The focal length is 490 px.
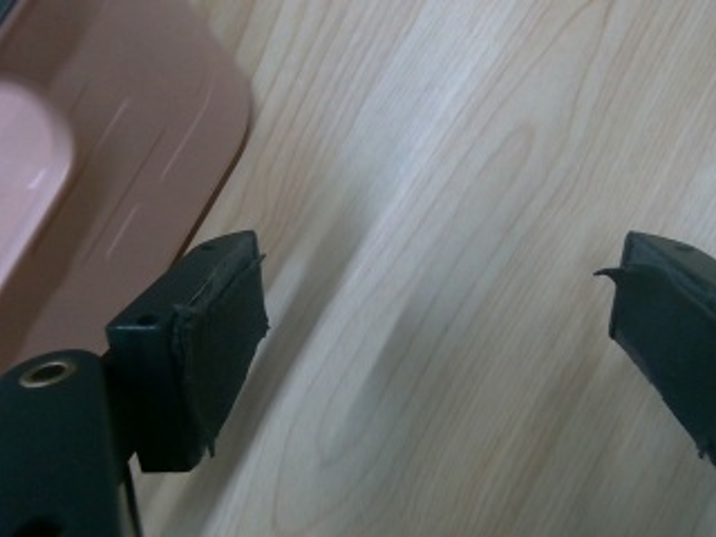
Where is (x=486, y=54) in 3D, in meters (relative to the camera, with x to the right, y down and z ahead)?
(0.038, -0.063, 0.139)

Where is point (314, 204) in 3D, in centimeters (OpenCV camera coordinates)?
(-1.3, -1.9, 14.7)

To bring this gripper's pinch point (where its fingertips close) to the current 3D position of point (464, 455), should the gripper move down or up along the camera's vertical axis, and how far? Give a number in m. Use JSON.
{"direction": "down", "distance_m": 0.044}

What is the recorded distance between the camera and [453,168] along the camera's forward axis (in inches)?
5.30

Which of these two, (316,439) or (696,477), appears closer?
(696,477)

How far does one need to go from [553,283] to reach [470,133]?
0.05 metres

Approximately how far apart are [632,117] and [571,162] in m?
0.02

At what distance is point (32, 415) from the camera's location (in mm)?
65

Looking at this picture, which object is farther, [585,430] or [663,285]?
[585,430]

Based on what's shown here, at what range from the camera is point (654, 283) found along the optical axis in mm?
84

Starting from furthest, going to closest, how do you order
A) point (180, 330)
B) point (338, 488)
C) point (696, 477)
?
point (338, 488) > point (696, 477) > point (180, 330)

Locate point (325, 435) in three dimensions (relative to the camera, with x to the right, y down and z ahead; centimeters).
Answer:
(-0.8, 4.4, 13.0)

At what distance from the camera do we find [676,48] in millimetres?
120

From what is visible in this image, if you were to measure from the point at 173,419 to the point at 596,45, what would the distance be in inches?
5.37

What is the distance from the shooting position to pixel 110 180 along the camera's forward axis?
12.2 centimetres

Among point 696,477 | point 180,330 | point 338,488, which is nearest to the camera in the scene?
point 180,330

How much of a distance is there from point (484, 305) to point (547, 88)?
6.3 centimetres

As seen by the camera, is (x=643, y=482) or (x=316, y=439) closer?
(x=643, y=482)

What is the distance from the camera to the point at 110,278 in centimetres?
13.6

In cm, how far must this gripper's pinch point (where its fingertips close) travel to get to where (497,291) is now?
2.1

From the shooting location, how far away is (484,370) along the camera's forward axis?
0.12m

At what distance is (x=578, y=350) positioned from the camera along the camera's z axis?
0.11m

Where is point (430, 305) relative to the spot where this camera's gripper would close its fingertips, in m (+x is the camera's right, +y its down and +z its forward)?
(-0.001, 0.008, 0.018)

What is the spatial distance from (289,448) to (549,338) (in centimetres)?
7.4

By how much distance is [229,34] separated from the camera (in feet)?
0.57

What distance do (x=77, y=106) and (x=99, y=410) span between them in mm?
72

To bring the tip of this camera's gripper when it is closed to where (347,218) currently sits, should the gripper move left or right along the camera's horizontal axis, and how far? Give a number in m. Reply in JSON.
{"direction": "left", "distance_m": 0.023}
